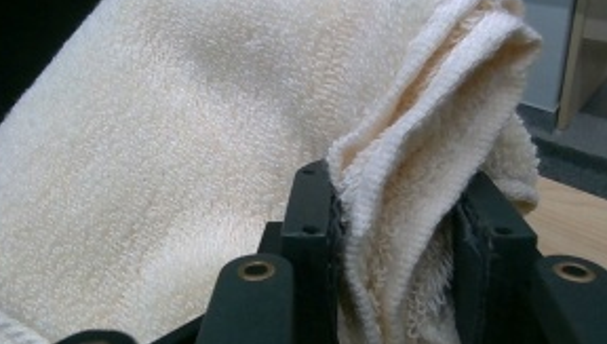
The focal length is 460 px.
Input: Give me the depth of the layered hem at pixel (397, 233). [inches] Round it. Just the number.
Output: 3
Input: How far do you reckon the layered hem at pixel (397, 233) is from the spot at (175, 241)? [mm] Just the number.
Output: 67
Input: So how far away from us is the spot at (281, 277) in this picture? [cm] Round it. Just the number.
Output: 7
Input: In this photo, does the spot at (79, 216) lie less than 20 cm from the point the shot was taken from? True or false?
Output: True
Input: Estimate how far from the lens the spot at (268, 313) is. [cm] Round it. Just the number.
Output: 6
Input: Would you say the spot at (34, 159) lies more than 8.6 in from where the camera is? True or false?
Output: False
